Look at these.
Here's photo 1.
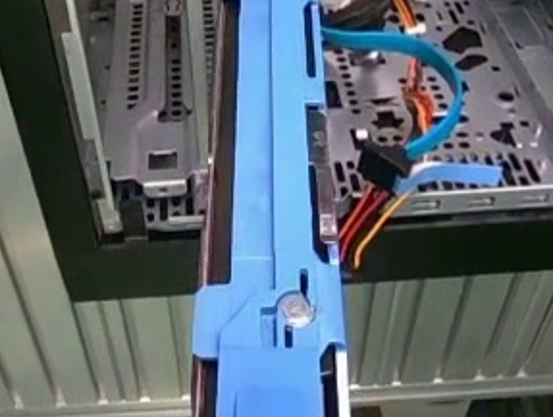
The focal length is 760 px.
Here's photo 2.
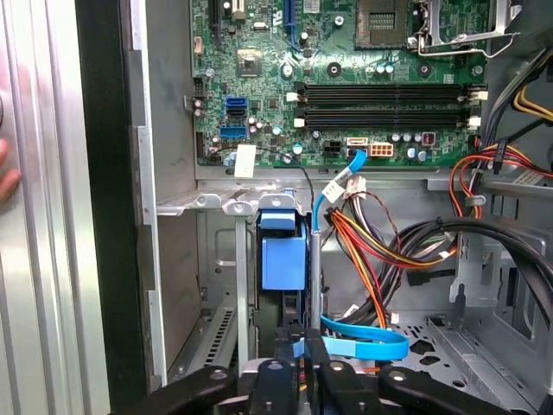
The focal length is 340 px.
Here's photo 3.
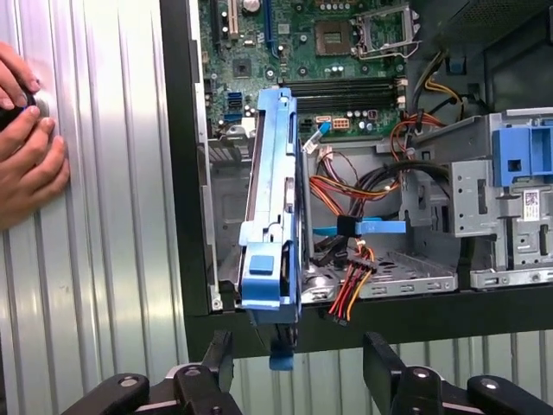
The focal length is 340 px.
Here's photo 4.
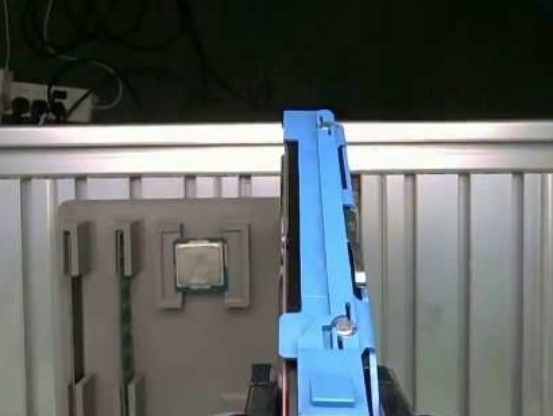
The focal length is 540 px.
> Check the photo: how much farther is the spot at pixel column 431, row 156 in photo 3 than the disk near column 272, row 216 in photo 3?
approx. 0.200 metres
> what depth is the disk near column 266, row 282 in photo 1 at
approx. 0.139 metres
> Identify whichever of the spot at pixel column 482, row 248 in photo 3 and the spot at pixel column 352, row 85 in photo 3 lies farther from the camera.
the spot at pixel column 352, row 85 in photo 3
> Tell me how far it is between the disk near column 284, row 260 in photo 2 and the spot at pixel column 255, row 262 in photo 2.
approx. 0.016 metres
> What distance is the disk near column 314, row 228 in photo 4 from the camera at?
approx. 0.167 metres
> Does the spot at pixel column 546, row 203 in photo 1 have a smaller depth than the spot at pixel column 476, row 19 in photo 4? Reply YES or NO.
YES
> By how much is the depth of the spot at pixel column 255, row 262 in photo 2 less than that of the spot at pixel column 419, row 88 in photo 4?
1.033 metres
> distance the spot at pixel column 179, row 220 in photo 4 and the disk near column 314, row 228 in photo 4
approx. 0.229 metres
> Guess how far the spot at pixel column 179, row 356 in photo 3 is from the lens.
approx. 0.436 metres
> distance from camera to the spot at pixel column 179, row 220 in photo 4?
approx. 0.382 metres
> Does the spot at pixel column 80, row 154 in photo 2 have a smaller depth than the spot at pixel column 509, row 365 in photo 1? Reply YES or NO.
YES
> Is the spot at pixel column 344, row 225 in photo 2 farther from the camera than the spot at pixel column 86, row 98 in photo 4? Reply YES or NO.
NO
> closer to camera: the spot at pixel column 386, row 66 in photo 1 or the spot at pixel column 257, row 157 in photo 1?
the spot at pixel column 257, row 157 in photo 1
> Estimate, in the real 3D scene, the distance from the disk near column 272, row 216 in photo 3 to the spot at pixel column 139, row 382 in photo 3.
approx. 0.093 metres
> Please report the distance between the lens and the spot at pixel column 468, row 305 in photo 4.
approx. 0.394 metres
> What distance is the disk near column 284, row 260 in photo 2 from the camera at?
approx. 0.170 metres
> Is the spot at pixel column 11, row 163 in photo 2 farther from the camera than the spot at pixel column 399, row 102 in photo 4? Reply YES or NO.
NO
